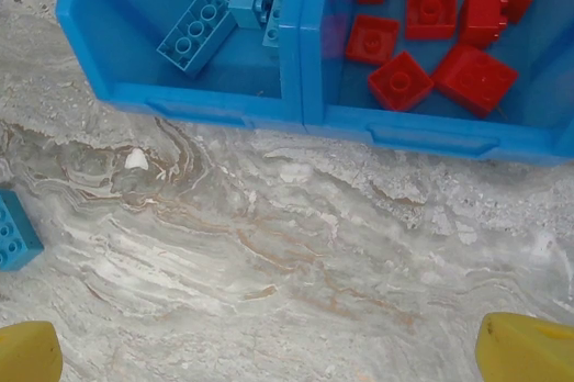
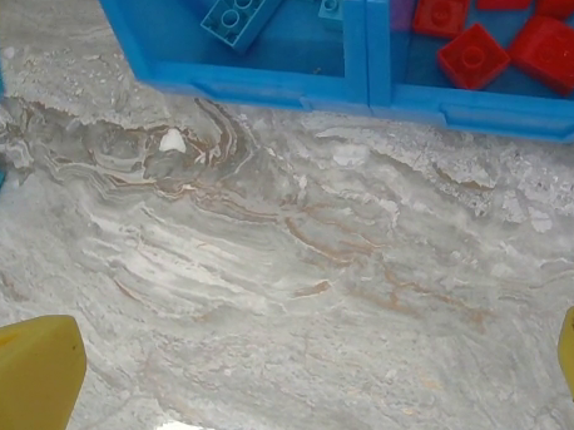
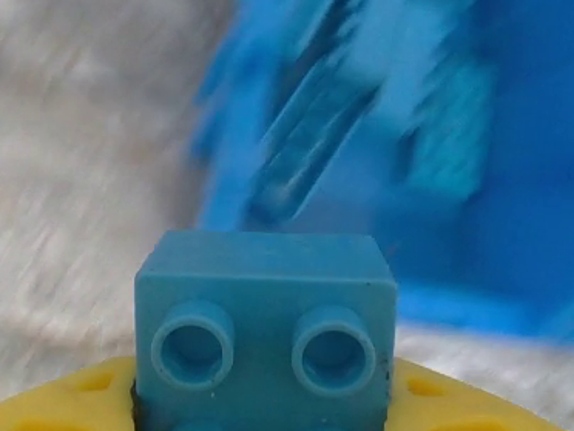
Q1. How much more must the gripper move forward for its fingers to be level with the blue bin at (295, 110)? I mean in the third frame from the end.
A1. 7.2 inches

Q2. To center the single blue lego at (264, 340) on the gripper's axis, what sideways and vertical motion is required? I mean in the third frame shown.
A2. Right 0.0 inches / up 0.9 inches

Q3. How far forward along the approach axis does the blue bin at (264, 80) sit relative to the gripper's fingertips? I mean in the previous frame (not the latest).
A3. 8.4 inches

